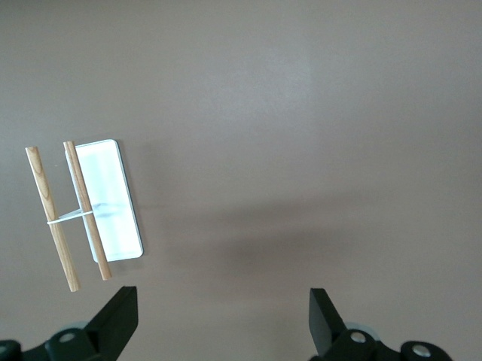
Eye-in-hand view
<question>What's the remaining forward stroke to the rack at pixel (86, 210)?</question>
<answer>about 0.316 meters</answer>
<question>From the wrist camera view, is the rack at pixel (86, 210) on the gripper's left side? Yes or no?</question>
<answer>yes</answer>
